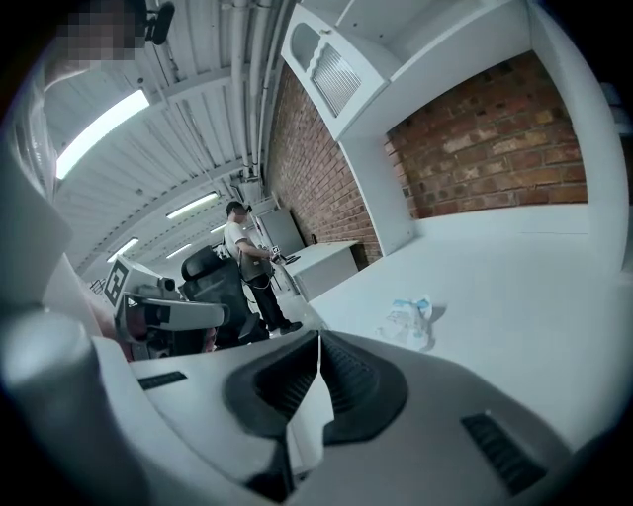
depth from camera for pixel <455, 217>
about 17.5 inches
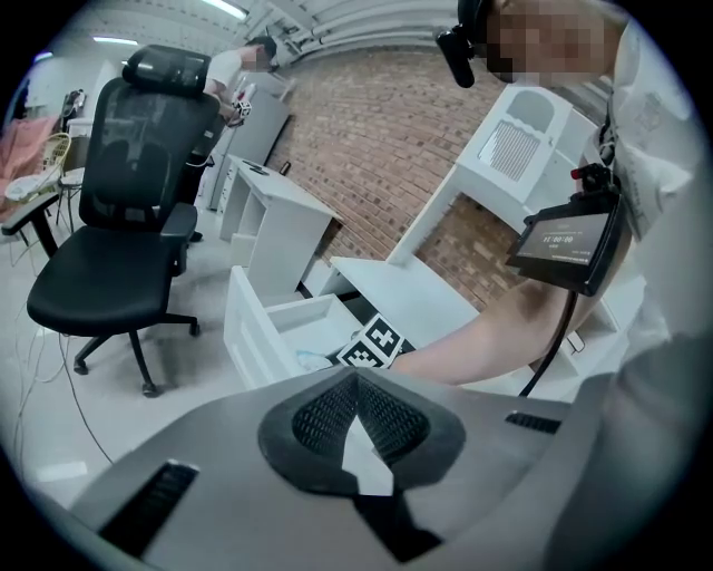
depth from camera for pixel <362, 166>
about 42.6 inches
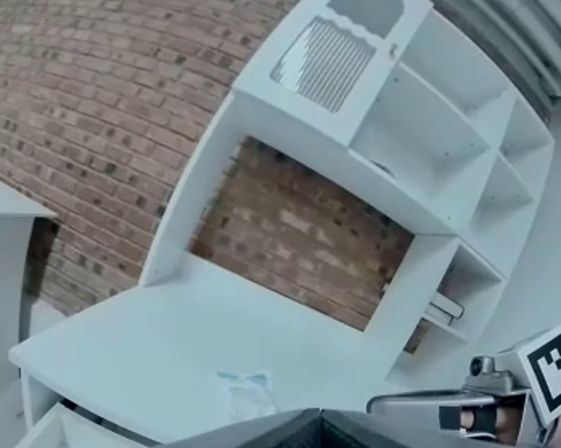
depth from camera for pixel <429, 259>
about 26.4 inches
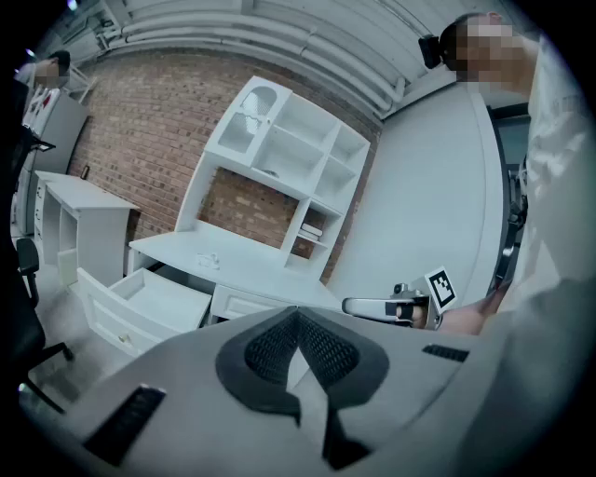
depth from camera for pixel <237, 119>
about 26.5 inches
